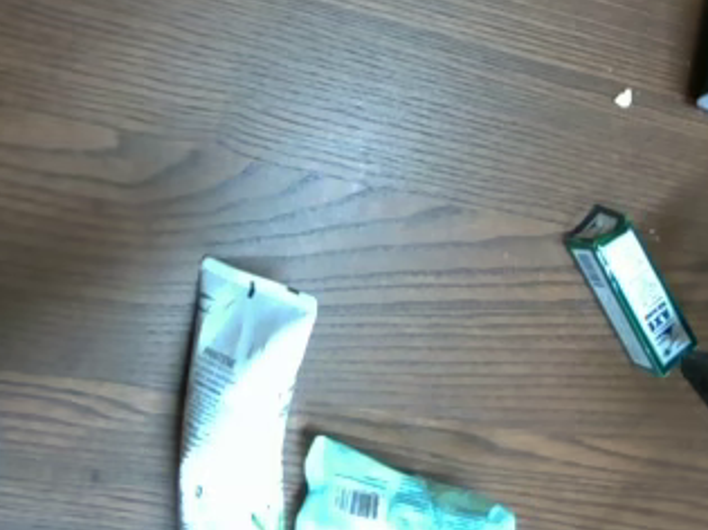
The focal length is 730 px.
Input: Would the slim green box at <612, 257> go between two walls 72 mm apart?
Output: yes
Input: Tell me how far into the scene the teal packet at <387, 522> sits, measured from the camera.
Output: 358 mm
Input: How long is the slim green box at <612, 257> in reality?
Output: 98 mm
